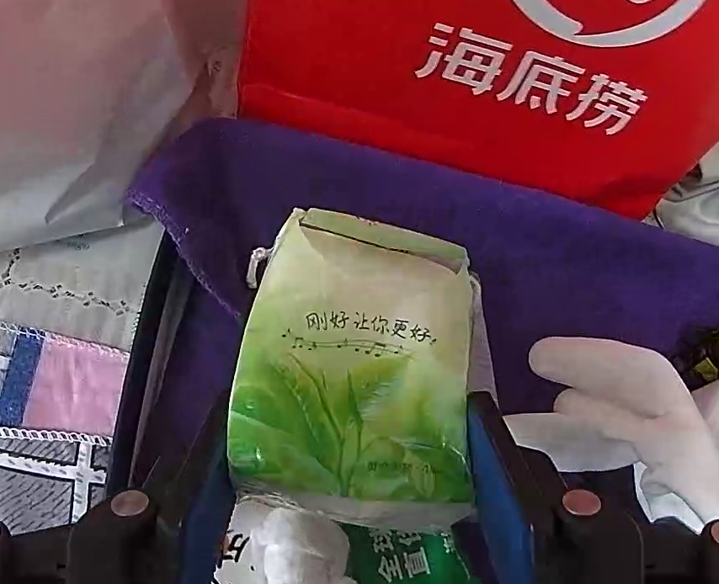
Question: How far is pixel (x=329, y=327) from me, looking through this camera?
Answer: about 11.5 centimeters

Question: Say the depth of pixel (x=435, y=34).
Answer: about 16.6 centimeters

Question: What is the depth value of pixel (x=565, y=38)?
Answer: about 16.0 centimeters

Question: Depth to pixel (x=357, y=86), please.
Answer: about 19.0 centimeters

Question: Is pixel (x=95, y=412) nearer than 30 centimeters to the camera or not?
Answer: yes

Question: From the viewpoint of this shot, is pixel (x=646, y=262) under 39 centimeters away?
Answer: yes

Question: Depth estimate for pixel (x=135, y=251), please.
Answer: about 20.1 centimeters

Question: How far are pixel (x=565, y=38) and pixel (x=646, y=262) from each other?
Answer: about 14.3 centimeters

